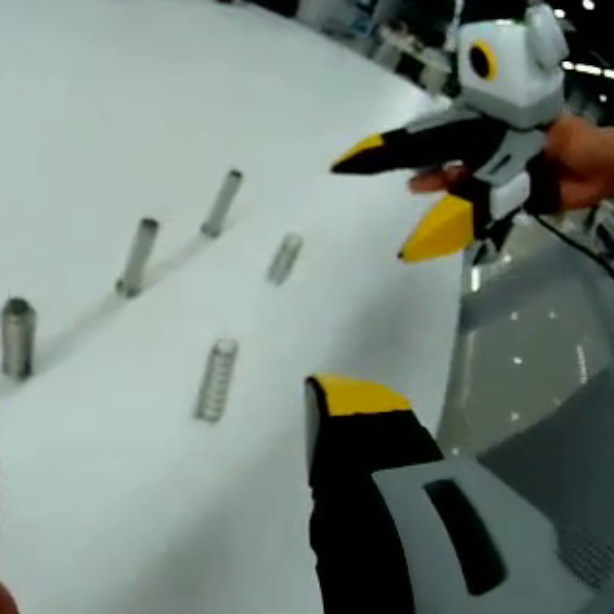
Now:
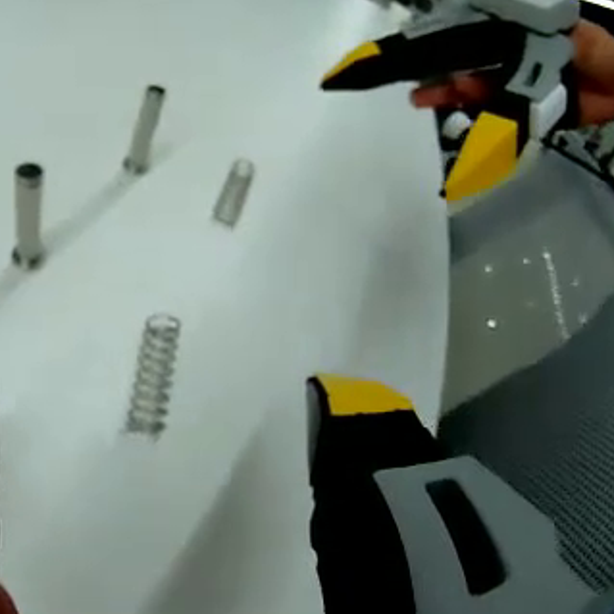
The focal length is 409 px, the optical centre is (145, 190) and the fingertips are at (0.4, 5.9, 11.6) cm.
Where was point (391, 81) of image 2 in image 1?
[391, 169]
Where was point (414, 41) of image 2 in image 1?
[415, 135]
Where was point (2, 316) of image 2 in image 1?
[104, 330]
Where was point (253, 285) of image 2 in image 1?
[293, 330]
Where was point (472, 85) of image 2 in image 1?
[457, 174]
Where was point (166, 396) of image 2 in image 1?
[221, 409]
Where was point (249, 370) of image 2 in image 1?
[283, 395]
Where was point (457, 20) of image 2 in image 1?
[453, 117]
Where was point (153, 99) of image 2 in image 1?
[231, 181]
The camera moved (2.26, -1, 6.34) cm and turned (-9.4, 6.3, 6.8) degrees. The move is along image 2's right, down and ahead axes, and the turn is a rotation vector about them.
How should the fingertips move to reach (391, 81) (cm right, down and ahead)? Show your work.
In image 1: (391, 169)
Lens distortion: too large to triangulate
Estimated depth ≈ 21.7 cm
Right of the camera ≈ 15.5 cm
Down from the camera ≈ -6.8 cm
From the fingertips = (right, down, depth) - fingertips = (15.5, -6.8, 21.7) - (0.4, 5.9, 11.6) = (15.1, -12.7, 10.1) cm
Between the fingers? no
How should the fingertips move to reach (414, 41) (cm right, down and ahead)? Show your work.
In image 1: (415, 135)
Lens distortion: too large to triangulate
Estimated depth ≈ 20.0 cm
Right of the camera ≈ 16.6 cm
Down from the camera ≈ -9.2 cm
From the fingertips = (right, down, depth) - fingertips = (16.6, -9.2, 20.0) - (0.4, 5.9, 11.6) = (16.2, -15.1, 8.4) cm
Between the fingers? no
